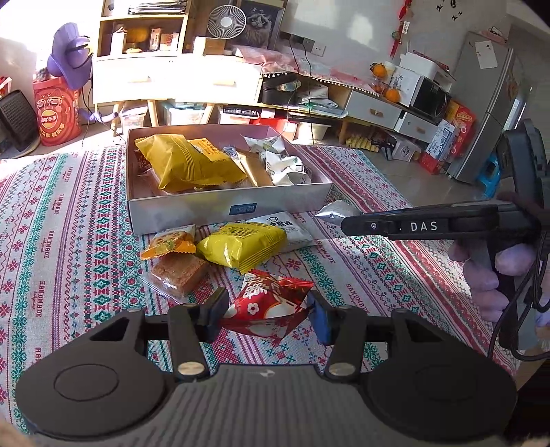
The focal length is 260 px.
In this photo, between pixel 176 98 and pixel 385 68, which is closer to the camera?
pixel 176 98

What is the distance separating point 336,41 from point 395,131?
73.6 cm

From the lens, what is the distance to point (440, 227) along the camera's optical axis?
0.453ft

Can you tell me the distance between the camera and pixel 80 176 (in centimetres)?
29.1

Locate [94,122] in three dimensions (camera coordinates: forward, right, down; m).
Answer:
(1.049, -0.928, -0.609)

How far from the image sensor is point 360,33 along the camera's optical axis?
46.34 inches

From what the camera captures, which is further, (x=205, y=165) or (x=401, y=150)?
(x=401, y=150)

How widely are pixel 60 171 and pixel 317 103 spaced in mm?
1234

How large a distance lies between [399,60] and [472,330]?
74.70 inches

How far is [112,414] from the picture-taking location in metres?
0.038

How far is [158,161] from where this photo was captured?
25.3 centimetres

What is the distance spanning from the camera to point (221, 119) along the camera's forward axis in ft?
3.855

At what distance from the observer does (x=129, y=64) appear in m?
0.774

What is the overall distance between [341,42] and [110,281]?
5.611 ft

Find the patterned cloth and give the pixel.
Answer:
(62, 241)

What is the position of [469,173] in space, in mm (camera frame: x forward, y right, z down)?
(1810, 1901, -582)

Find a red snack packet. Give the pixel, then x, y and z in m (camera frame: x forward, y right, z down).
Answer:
(270, 304), at (0.126, 0.002, 0.035)

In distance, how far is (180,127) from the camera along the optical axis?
0.367 m

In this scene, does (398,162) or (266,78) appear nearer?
(266,78)
